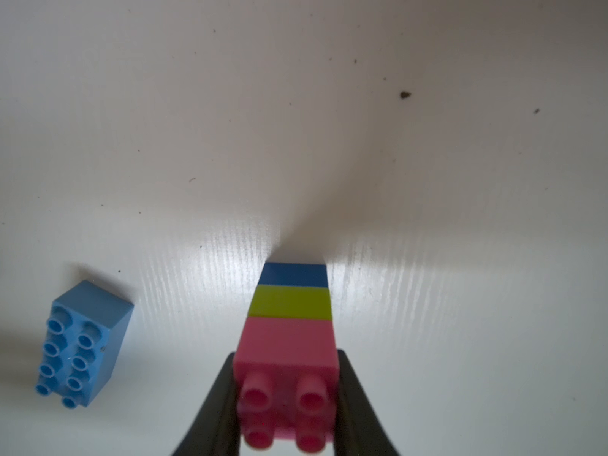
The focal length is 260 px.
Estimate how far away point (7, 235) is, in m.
0.14
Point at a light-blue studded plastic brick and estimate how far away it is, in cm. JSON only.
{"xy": [90, 315], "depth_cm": 13.2}
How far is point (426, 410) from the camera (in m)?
0.15
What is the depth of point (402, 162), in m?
0.11
